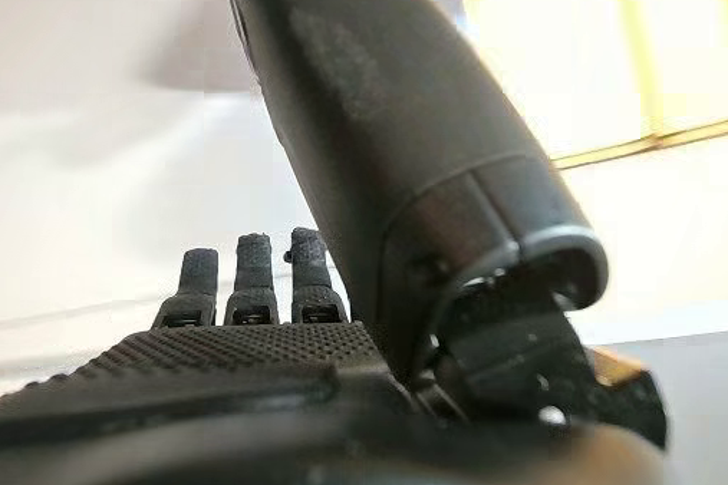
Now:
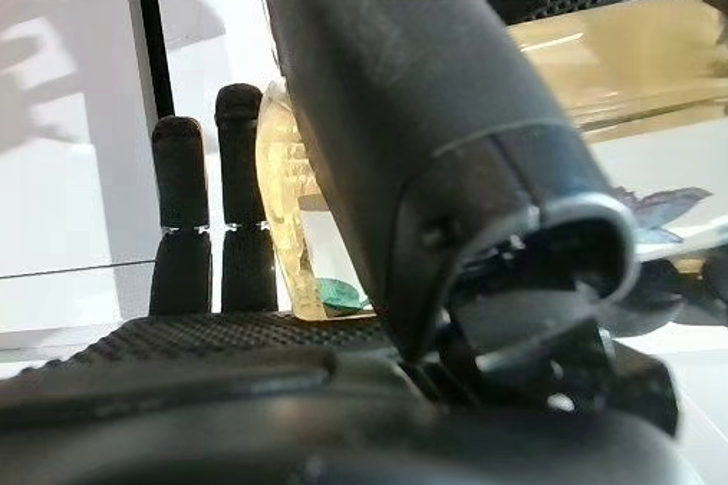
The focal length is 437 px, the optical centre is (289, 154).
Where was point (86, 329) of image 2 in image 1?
hidden
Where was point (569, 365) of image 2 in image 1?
on the gripper
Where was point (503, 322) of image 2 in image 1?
on the gripper
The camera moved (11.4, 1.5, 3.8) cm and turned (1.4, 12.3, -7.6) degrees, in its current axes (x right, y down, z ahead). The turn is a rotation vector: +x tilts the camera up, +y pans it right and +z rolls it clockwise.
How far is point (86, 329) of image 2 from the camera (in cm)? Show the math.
Same point in image 1: hidden, so can't triangulate
Depth by eye: about 28.8 cm
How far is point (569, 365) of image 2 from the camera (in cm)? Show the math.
Same point in image 1: it moves with the camera, so can't triangulate
Depth by eye: about 5.2 cm
